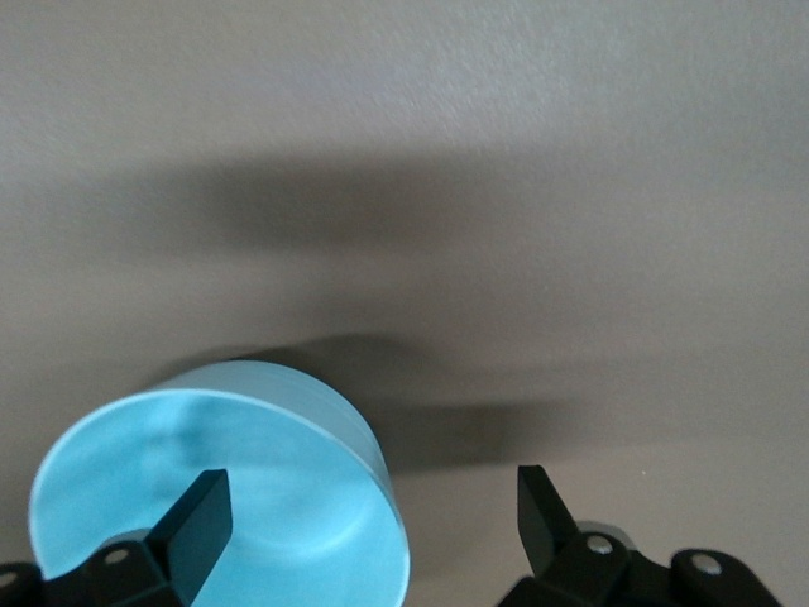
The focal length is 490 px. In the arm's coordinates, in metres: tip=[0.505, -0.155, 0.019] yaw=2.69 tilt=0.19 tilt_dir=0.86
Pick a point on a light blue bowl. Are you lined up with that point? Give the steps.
Light blue bowl: pixel (319, 540)
Spot straight below the gripper: (380, 453)
Gap right in the picture ≈ -0.029 m
Gap up in the picture ≈ -0.053 m
Picture right, in the arm's axes = (cos(yaw), sin(yaw)) = (cos(2.69), sin(2.69)) = (-0.900, 0.436)
Picture up, in the arm's axes = (-sin(yaw), cos(yaw)) = (-0.436, -0.900)
Move = gap right × picture right + gap up × picture up = -0.029 × (-0.900, 0.436) + (-0.053) × (-0.436, -0.900) = (0.049, 0.035) m
Goal = tip + move = (0.505, -0.155) + (0.049, 0.035) = (0.554, -0.120) m
Distance to move = √(0.049² + 0.035²) = 0.060 m
Lined up (within 0.02 m)? 0.060 ≥ 0.02, so no
